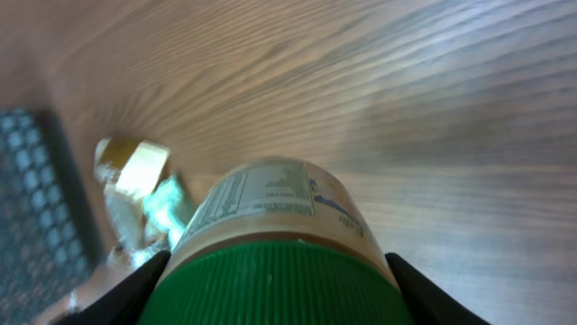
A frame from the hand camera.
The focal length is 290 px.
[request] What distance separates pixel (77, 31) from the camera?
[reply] Roughly 43.5 cm.
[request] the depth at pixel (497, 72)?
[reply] Roughly 18.4 cm.
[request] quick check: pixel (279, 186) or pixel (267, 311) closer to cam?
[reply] Pixel (267, 311).
